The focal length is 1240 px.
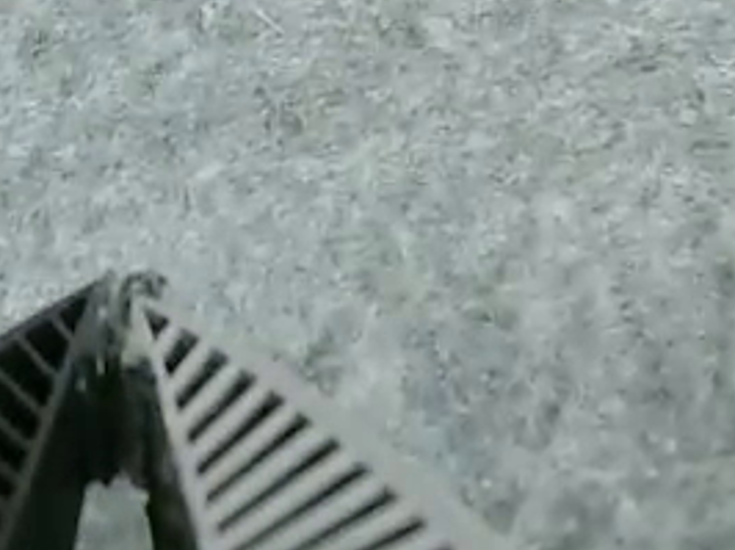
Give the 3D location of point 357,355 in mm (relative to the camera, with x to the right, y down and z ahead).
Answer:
(-2, 12, 194)

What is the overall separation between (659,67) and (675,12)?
12 millimetres

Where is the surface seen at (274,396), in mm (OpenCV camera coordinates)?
(-8, 11, 112)

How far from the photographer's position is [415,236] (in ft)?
0.67

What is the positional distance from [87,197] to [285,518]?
0.12 m

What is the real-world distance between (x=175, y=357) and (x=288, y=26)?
113 millimetres

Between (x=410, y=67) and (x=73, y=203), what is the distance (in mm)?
63

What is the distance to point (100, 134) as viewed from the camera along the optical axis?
0.21m

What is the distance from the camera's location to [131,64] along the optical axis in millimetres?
216

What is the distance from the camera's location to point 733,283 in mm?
202

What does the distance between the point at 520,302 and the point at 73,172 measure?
0.08 meters

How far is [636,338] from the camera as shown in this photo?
197mm

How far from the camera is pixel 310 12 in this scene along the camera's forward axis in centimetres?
22.3

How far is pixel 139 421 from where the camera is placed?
0.12 meters

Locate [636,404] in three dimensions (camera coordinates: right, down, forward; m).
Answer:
(0.038, 0.018, 0.193)

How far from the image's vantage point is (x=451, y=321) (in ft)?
0.65

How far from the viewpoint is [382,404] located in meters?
0.19
